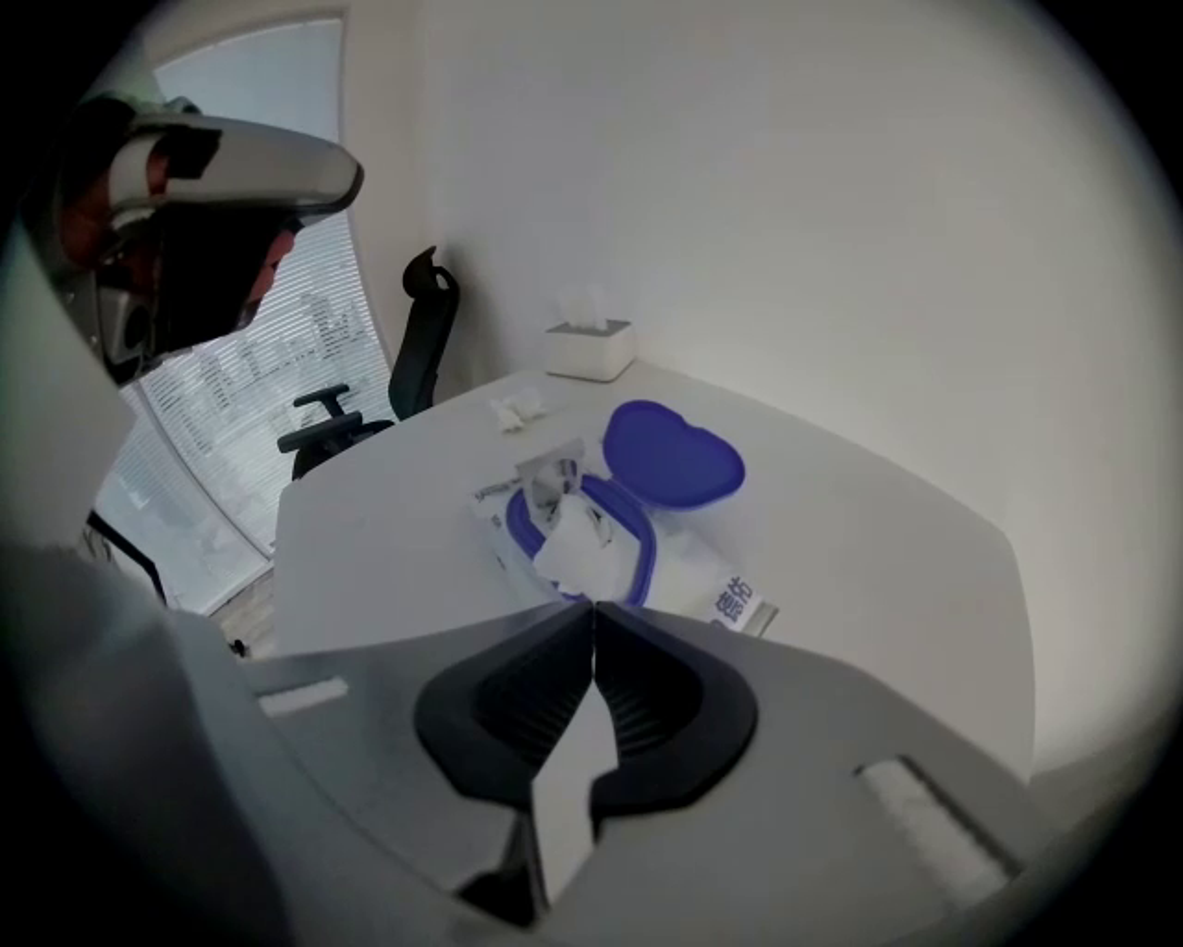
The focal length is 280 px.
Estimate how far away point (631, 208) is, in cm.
33.7
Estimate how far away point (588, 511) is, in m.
0.166
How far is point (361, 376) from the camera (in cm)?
105.2
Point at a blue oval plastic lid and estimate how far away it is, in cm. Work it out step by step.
Position in the image: (671, 465)
Edges: (609, 428), (726, 495)
Span in pixels = sqrt((726 - 609)^2 + (495 - 428)^2) = 135 px
Actual span: about 9.5 cm
Depth = focal length * actual span / span in pixels = 280 * 9.5 / 135 = 19.7 cm
